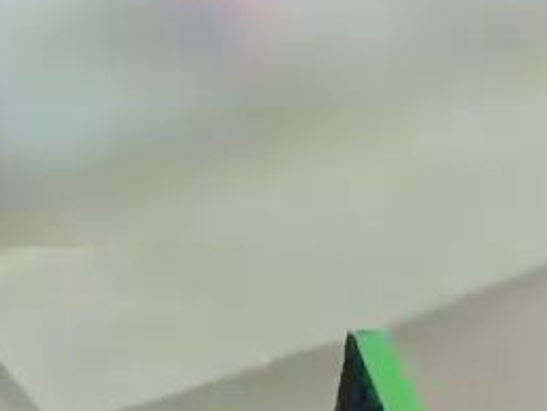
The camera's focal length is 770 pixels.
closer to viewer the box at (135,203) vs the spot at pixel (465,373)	box at (135,203)
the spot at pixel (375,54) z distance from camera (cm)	33.1
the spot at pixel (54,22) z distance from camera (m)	0.300
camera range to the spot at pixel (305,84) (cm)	32.5
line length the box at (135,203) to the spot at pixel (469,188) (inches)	4.8
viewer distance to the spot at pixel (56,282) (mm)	247
